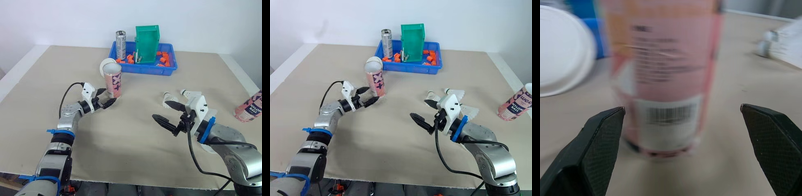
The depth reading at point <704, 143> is 12.3 cm.
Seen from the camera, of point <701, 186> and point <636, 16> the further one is point <701, 186>.
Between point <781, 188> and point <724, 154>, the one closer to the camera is point <781, 188>.
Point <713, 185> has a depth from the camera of 9.7 cm.
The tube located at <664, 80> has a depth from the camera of 8.3 cm.
